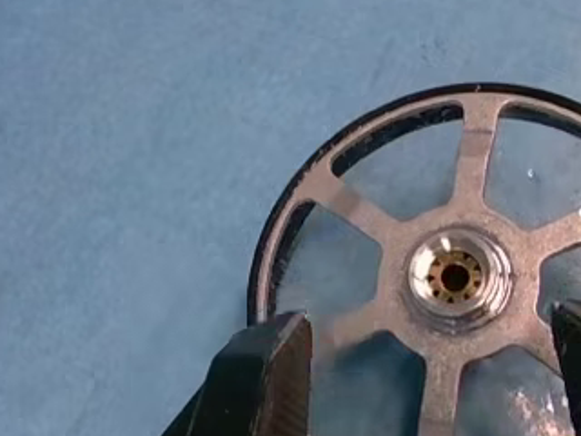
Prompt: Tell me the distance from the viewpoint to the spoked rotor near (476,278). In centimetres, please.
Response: 12.3

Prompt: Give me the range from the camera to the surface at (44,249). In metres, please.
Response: 0.182

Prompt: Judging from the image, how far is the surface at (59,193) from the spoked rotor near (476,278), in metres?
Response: 0.114

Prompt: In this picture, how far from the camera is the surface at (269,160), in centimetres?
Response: 18.0

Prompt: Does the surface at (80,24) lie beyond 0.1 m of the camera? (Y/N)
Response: Y

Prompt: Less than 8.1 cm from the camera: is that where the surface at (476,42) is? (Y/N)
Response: N

